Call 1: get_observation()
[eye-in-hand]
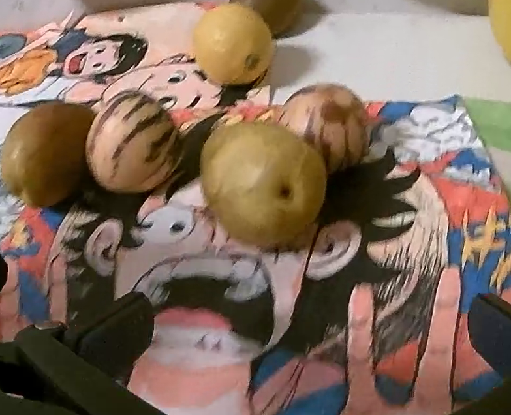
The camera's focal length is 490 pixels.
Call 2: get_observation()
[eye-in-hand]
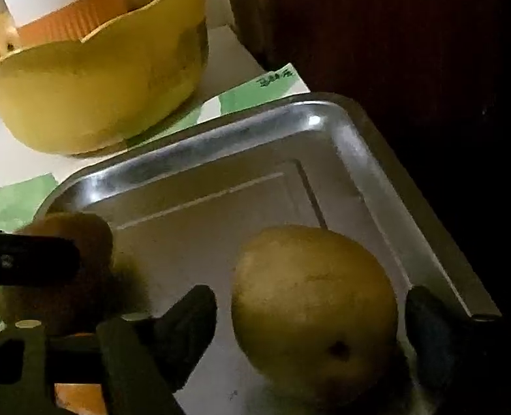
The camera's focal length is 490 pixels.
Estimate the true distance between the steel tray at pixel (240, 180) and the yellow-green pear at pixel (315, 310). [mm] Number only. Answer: 153
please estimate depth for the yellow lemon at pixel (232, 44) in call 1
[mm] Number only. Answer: 301
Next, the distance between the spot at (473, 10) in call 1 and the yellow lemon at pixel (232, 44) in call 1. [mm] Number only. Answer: 239
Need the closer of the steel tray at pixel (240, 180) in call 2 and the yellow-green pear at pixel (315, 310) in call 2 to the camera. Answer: yellow-green pear
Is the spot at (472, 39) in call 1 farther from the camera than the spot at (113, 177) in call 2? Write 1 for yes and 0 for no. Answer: 1
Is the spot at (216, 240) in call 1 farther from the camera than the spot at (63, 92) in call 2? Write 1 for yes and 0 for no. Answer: 0
